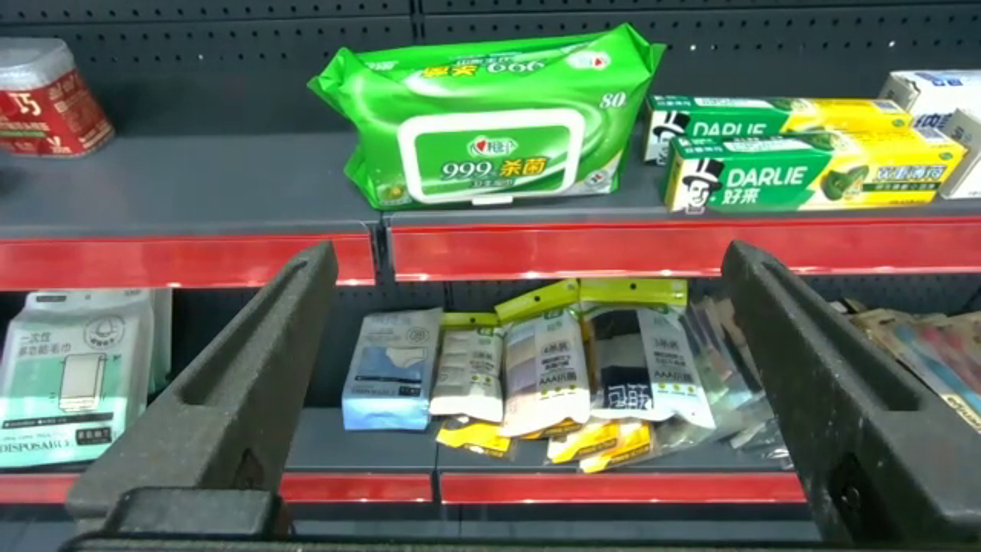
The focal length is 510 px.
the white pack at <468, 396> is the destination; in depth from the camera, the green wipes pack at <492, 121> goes farther
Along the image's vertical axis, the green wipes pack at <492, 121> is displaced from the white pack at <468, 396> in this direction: up.
